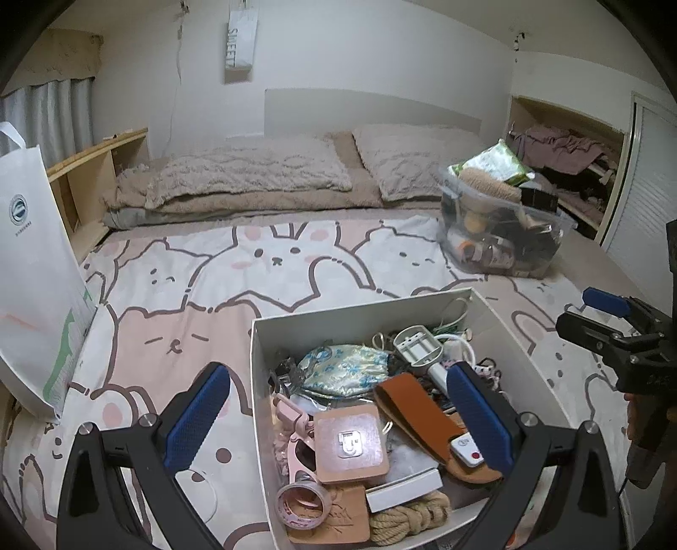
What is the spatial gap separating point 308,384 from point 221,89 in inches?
46.41

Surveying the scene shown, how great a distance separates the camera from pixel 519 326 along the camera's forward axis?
0.441 metres

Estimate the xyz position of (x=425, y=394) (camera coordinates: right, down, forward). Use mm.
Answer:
(92, 108, 242)

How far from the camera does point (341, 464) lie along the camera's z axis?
0.187 meters

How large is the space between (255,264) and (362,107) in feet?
3.050

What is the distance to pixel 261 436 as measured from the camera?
191 mm

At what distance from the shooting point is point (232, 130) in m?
0.925

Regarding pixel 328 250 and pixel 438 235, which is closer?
pixel 328 250

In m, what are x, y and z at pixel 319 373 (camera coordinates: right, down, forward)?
(-0.017, 0.090, 0.271)

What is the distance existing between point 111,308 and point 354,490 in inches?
21.33

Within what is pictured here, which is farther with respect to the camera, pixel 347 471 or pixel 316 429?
pixel 316 429

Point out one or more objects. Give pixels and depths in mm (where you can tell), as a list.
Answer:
- metal clasp (350, 442): 203 mm
- blue-and-gold brocade pouch (345, 369): 268 mm
- pink rabbit-print bedsheet (177, 305): 431 mm
- open rectangular box (499, 315)
- wooden bedside shelf (97, 169)

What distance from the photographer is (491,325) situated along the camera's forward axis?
1.018 ft

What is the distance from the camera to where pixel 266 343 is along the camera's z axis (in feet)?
1.006

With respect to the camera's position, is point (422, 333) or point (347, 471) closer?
point (347, 471)

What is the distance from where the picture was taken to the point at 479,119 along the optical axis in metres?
1.084

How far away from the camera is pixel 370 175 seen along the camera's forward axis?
0.869m

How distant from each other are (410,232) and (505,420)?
0.678 metres
